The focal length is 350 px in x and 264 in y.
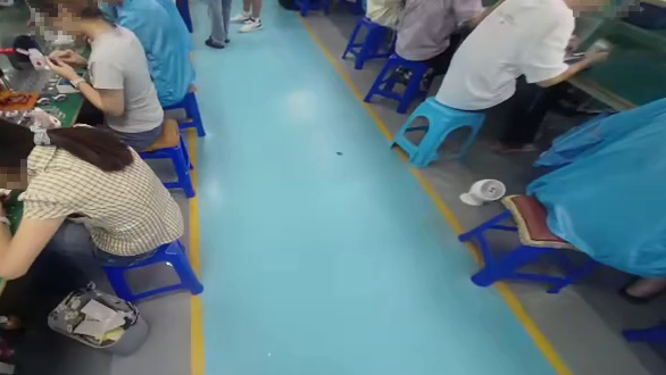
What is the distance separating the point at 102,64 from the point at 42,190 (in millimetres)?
783

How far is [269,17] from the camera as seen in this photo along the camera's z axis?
170.59 inches

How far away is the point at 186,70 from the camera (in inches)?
76.44

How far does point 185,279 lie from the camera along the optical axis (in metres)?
1.262

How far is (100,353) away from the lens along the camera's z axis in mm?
1125

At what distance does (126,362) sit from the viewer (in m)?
1.116

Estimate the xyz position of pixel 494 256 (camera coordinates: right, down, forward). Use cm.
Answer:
(68.8, 42.9, 184.2)

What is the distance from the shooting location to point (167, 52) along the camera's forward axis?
1.728 metres

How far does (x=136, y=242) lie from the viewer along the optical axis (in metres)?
0.871

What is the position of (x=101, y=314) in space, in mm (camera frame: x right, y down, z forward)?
(-877, 647, 1115)

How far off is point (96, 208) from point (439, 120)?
2.004 metres

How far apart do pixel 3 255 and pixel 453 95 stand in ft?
7.385

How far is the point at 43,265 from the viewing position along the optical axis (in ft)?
2.892

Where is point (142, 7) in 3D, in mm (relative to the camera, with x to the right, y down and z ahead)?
(-857, -1078, 1551)

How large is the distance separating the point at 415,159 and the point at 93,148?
195.6cm

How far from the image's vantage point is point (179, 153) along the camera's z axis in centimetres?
162.0

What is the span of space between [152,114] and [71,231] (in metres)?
0.765
